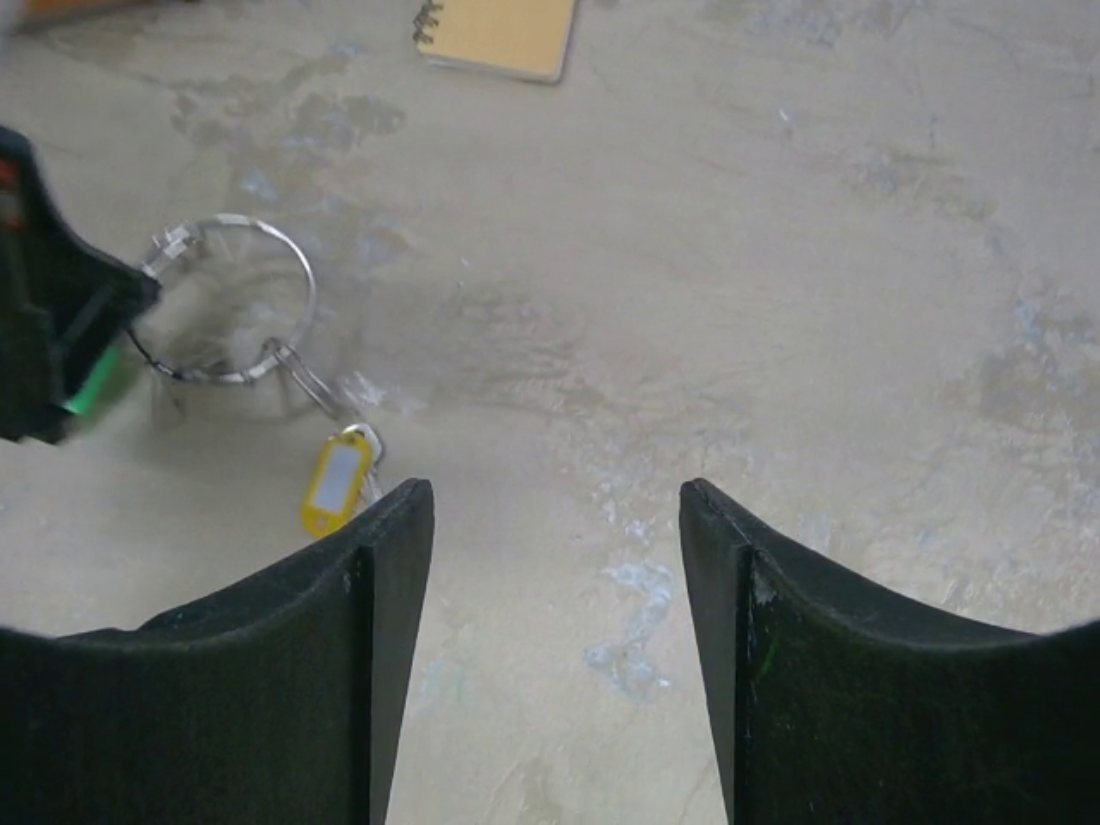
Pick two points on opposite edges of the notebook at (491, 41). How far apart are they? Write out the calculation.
Real size ≈ 8.6 cm
Edges: (416, 41), (568, 41)
Size in the image = 568 - 416 = 152 px
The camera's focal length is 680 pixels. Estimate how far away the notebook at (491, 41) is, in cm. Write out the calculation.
Distance from the camera = focal length * real size / size in the image = 680 * 8.6 / 152 = 38.5 cm
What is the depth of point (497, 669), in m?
0.286
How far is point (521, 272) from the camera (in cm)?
34.8
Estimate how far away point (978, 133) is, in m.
0.395
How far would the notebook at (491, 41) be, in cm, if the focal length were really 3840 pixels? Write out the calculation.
Distance from the camera = focal length * real size / size in the image = 3840 * 8.6 / 152 = 217.3 cm
